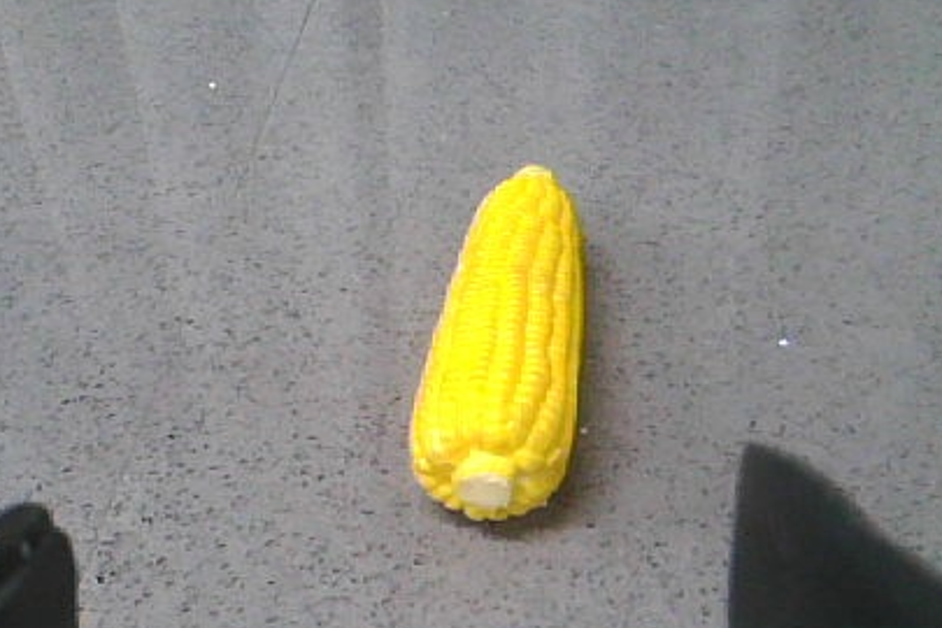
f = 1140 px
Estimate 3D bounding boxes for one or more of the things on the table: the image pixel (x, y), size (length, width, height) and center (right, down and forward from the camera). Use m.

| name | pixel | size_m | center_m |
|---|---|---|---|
| yellow corn cob | [491, 436] | [0.155, 0.047, 0.047] | [0.015, 0.008, 0.401] |

